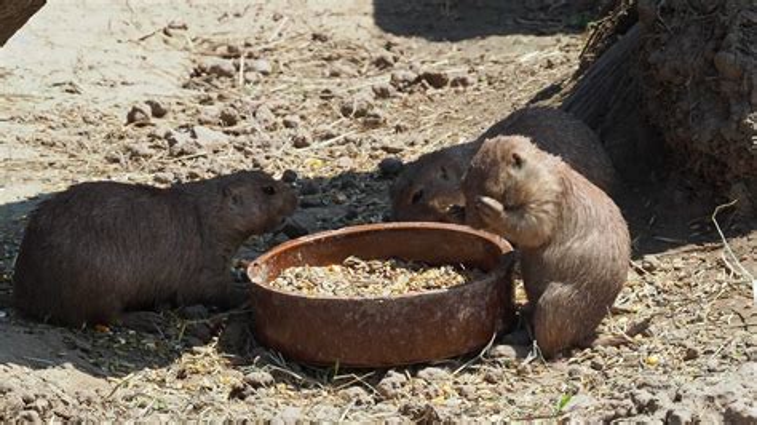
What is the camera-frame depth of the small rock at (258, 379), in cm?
754.3
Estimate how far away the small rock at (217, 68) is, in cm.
1364.1
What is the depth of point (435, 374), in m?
7.59
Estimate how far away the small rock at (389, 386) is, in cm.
746.1
